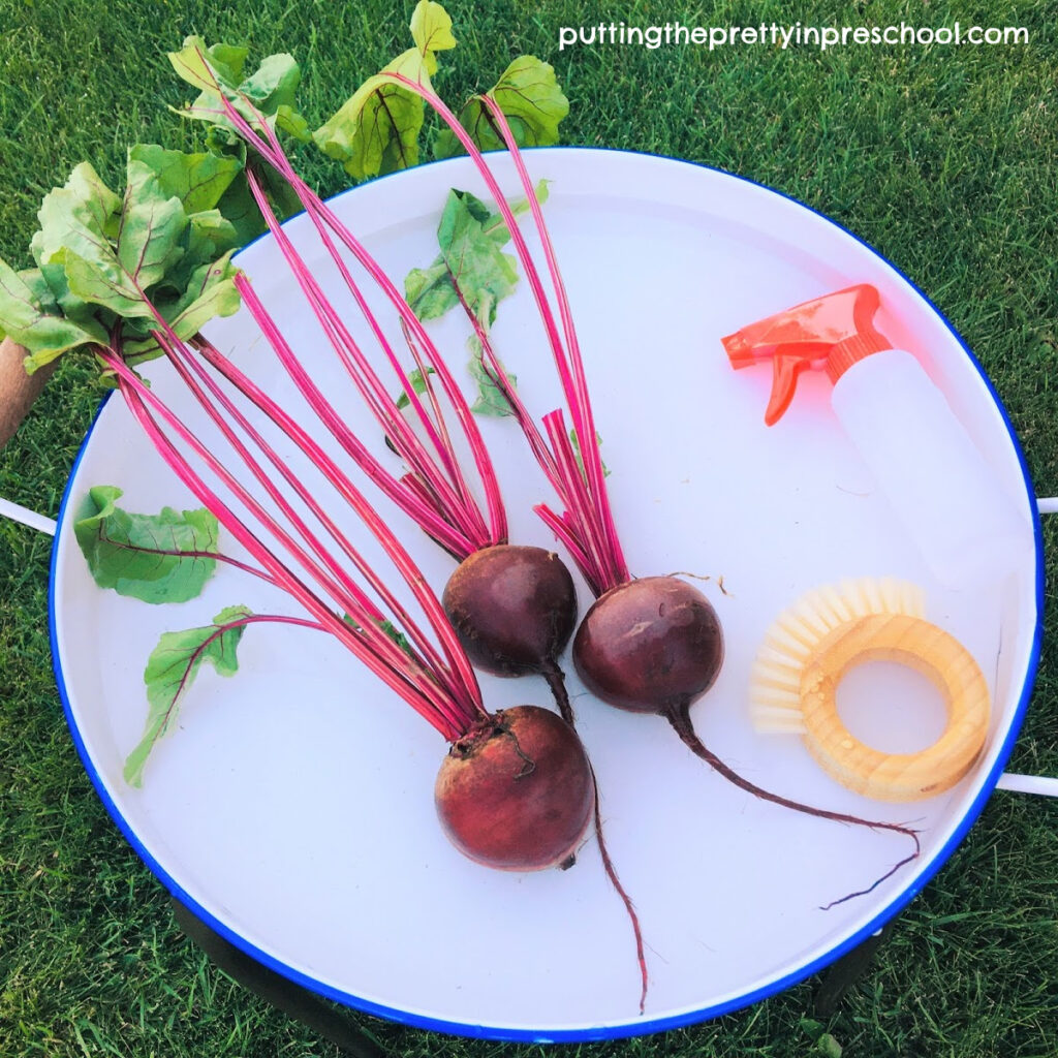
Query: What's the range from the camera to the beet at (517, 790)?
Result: 69.2 centimeters
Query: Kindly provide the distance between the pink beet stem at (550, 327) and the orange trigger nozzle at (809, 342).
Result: 13.4 centimeters
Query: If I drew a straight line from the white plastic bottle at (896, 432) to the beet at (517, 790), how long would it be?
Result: 26.2 centimeters
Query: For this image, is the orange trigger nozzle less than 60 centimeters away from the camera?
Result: Nope
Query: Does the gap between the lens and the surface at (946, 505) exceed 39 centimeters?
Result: Yep
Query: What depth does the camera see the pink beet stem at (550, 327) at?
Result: 77.6 centimeters
